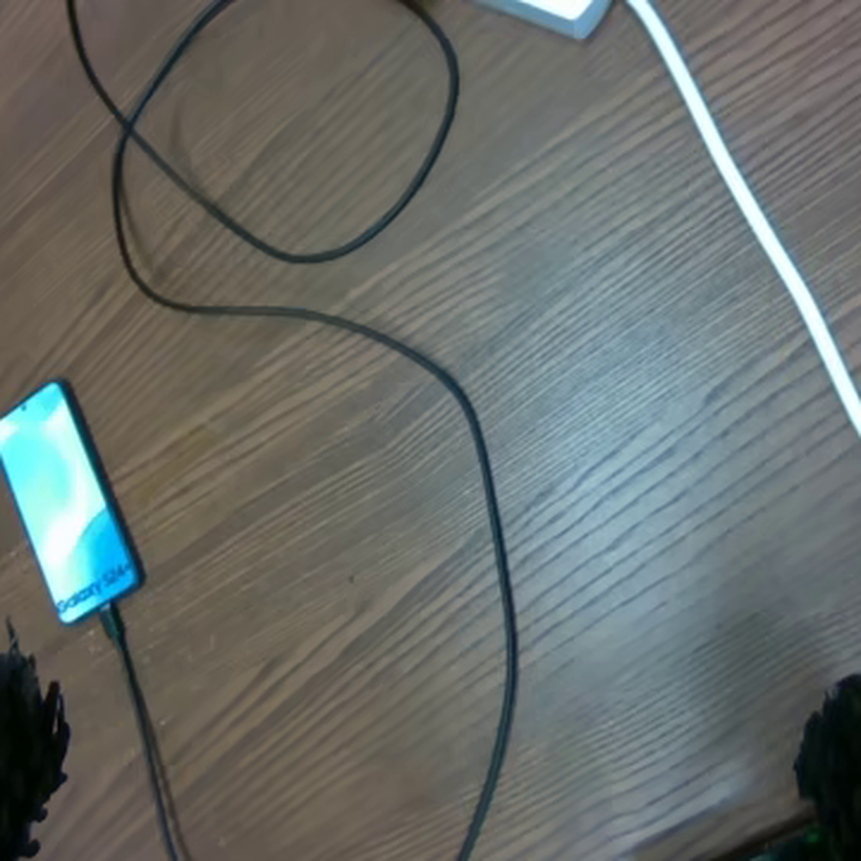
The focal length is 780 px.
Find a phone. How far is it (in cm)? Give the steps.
Position in the image: (63, 498)
Edge pixels: (24, 400), (104, 603)
Size in the image = sqrt((104 - 24)^2 + (603 - 400)^2) = 218 px
Real size: about 15.6 cm
Distance = focal length * real size / size in the image = 780 * 15.6 / 218 = 55.8 cm
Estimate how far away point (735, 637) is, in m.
0.391
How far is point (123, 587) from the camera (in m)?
0.508
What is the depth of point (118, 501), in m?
0.524
